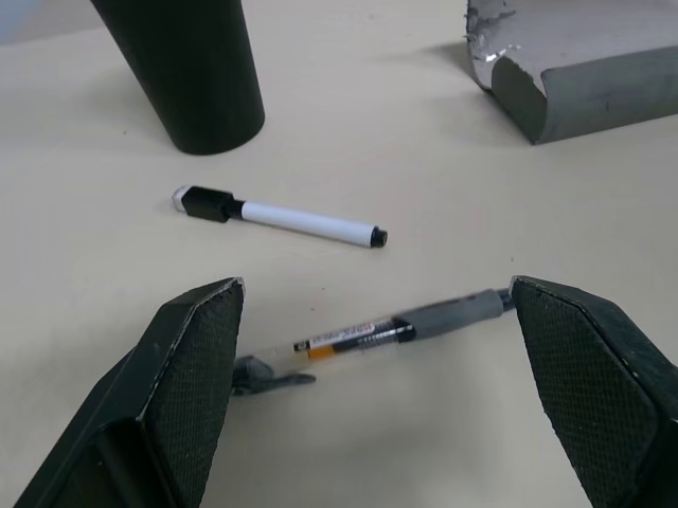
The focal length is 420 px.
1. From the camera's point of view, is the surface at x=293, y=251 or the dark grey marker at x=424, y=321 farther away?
The surface at x=293, y=251
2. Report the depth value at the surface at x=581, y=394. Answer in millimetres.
Roughly 73 mm
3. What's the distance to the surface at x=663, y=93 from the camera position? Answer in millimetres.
Roughly 218 mm
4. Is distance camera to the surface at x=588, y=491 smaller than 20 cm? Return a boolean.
True
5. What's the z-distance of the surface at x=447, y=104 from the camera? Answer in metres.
Roughly 0.256 m
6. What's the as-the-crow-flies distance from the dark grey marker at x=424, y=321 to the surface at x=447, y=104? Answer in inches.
Roughly 6.4 in
